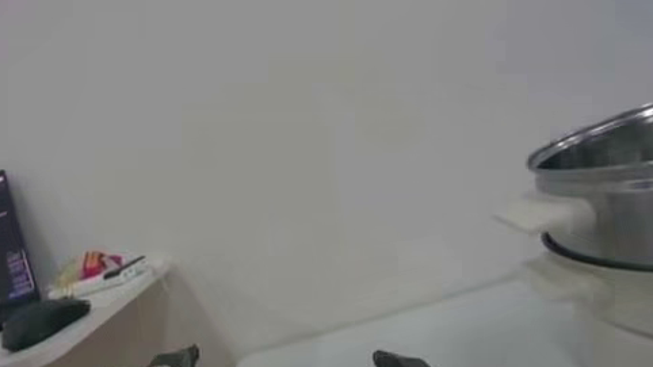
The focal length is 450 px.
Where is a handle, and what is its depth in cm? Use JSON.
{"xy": [543, 213], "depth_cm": 33.4}
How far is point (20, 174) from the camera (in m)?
0.812
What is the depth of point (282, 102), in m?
0.698
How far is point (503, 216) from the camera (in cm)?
37.5
